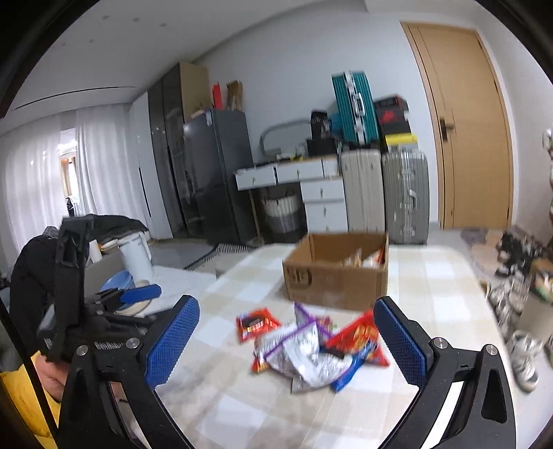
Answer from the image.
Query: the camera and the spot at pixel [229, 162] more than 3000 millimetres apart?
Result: no
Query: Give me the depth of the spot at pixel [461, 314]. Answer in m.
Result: 0.30 metres
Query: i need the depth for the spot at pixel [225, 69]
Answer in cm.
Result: 213 centimetres
